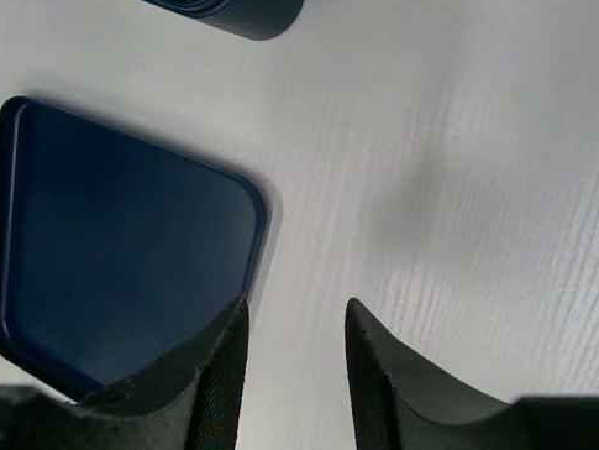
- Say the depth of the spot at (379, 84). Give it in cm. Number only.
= 21.5
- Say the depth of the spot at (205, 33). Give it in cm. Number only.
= 24.4
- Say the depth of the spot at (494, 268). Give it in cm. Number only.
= 20.9
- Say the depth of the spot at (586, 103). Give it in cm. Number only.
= 18.6
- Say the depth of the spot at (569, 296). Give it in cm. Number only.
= 19.9
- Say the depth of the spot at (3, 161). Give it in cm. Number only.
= 30.7
